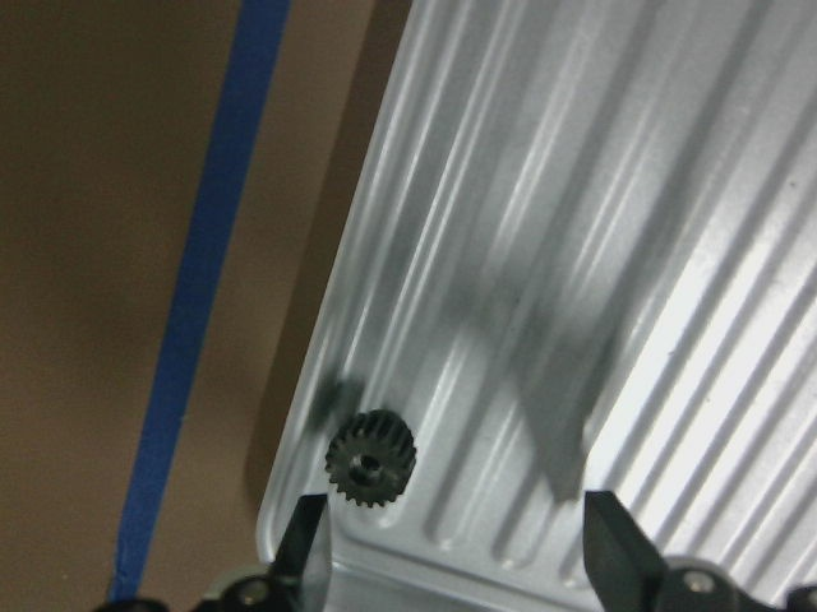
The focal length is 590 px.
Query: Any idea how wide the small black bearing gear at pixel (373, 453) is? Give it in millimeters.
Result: 20 millimeters.
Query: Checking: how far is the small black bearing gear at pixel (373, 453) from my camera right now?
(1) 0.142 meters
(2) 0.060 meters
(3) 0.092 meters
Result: 1
